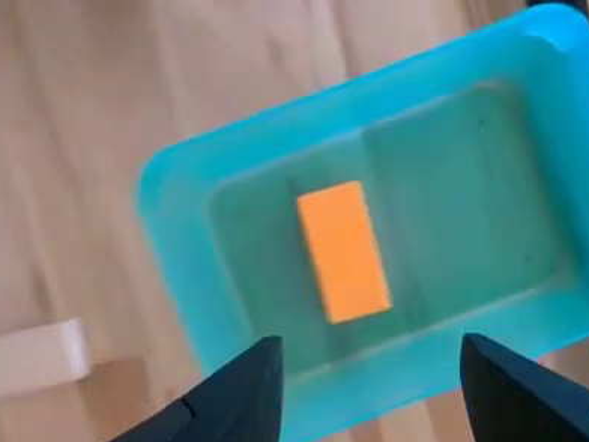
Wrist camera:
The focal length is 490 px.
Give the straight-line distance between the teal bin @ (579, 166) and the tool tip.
16.3cm
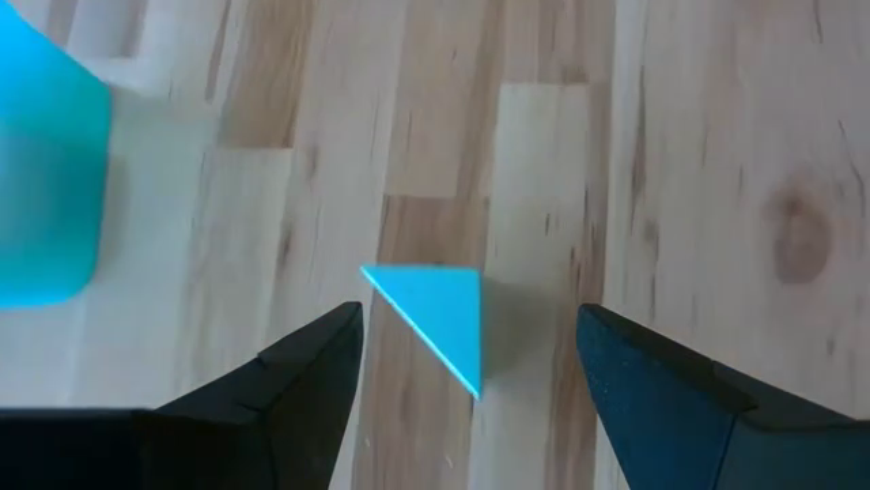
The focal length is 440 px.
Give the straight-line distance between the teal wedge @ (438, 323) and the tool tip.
3.4cm
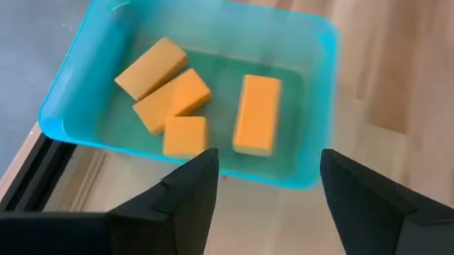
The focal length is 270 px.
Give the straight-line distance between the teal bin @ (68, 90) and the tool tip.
16.0cm
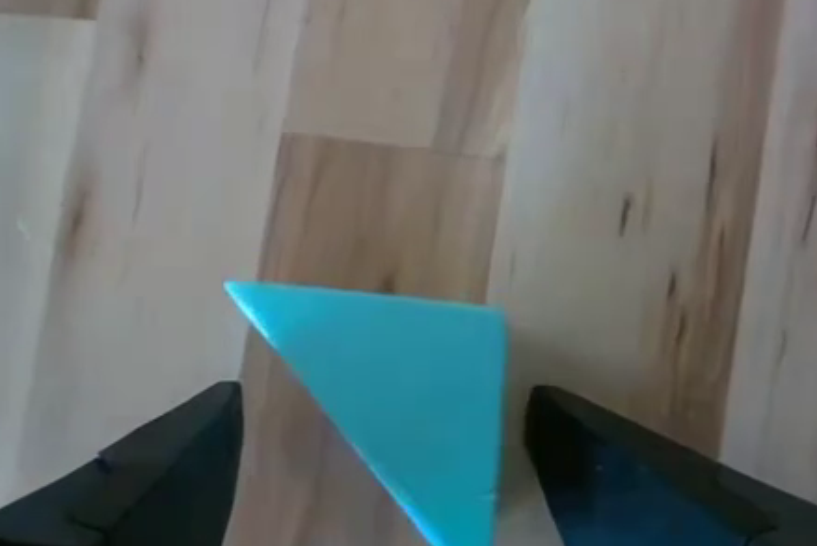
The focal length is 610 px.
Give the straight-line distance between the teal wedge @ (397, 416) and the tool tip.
3.1cm
